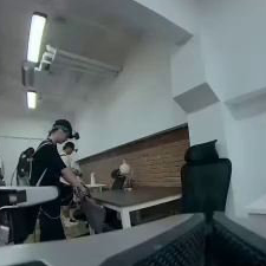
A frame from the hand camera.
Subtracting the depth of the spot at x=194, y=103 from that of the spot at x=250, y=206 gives -2.7 ft.
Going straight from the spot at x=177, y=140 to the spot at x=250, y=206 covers 4.6 ft.
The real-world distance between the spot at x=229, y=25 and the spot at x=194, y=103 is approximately 2.6 ft.
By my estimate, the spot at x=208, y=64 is 4.4 ft from the camera.
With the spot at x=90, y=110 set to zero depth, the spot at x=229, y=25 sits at -11.9 ft.
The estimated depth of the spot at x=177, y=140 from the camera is 6.7 ft.
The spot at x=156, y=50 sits 7.9 ft from the camera.
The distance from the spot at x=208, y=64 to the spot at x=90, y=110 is 12.9 ft.
